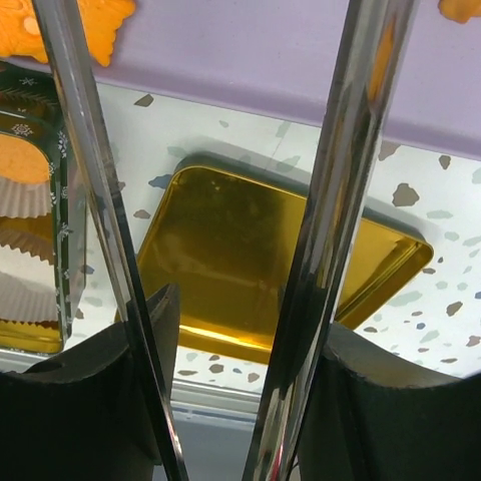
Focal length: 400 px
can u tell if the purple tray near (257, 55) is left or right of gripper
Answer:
Right
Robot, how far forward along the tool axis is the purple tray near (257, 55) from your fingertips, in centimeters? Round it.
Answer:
Approximately 9 centimeters
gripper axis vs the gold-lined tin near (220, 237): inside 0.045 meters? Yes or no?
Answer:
No
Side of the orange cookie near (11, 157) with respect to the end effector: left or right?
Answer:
Left
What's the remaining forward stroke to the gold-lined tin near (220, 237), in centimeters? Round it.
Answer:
Approximately 9 centimeters
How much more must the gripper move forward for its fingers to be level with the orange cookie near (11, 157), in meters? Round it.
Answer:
Approximately 0.08 meters
